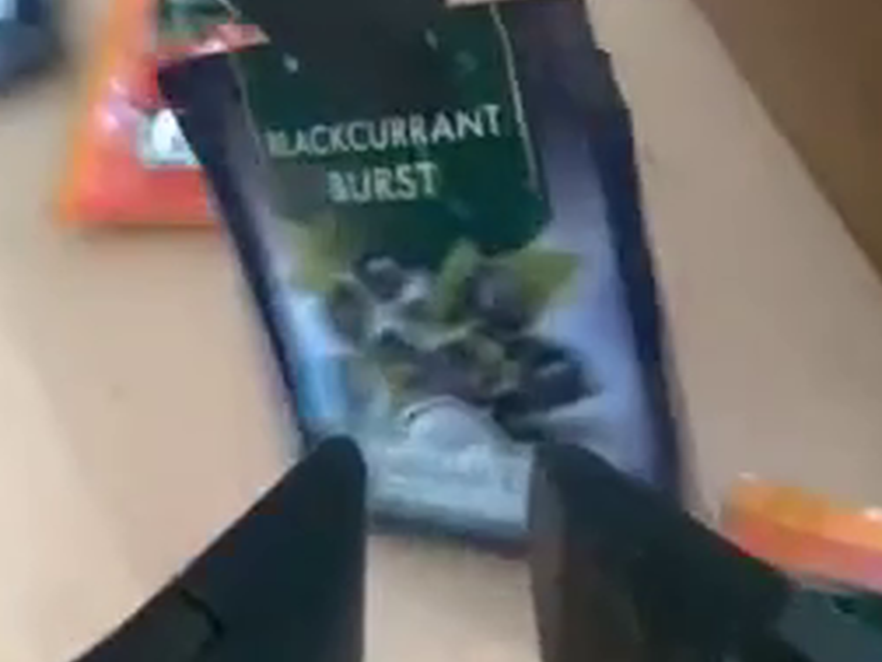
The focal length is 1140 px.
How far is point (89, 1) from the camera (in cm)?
25.0
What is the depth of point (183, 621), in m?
0.069
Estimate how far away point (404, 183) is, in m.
0.139
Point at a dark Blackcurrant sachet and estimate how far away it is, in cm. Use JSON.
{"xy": [435, 218], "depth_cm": 13.9}
